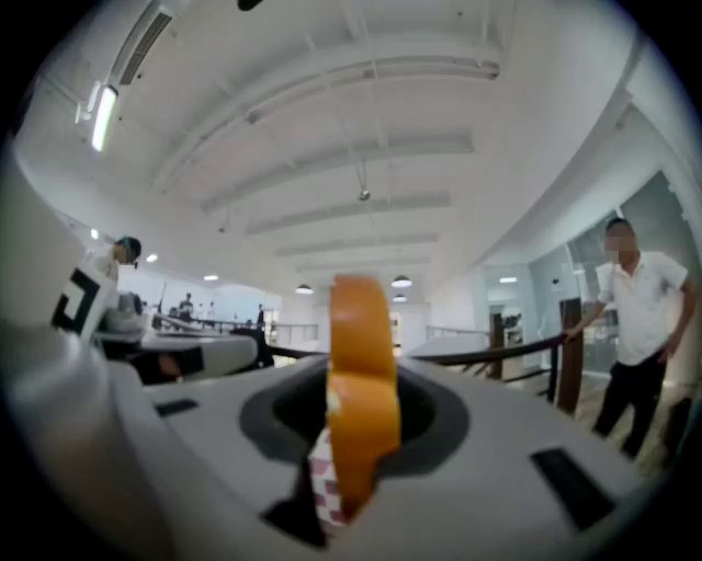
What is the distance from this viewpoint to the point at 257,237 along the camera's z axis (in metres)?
4.443

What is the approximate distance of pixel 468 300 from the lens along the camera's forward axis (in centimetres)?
304.5

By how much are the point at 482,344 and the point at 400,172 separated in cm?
306.4

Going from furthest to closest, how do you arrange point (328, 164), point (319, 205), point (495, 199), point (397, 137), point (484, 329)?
point (319, 205), point (484, 329), point (328, 164), point (397, 137), point (495, 199)

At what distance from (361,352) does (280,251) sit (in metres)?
5.839

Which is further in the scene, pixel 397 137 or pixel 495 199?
pixel 397 137

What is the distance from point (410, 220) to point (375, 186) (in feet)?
4.322

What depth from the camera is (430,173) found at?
8.218ft

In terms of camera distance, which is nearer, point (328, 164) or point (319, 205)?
point (328, 164)

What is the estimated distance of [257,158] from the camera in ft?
6.991

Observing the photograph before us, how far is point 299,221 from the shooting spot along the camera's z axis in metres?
3.835

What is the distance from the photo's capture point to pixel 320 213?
3.722 m

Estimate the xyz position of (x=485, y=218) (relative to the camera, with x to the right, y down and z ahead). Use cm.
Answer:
(183.8, -82.3, 191.0)

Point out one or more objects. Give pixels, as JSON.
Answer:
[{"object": "bread", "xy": [360, 382]}]

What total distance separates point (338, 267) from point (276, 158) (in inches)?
165.59

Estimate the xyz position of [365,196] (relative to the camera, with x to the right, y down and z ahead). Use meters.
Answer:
(0.138, -1.062, 2.058)

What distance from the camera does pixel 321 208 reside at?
360.2 cm

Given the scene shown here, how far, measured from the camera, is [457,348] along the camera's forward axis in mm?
2035
